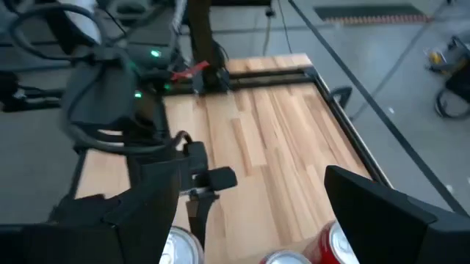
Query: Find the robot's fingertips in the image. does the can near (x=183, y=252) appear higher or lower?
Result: Lower
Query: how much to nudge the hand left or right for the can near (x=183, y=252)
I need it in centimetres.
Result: Left by 5.3 cm
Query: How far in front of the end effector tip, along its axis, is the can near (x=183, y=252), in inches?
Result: About 2.3 in
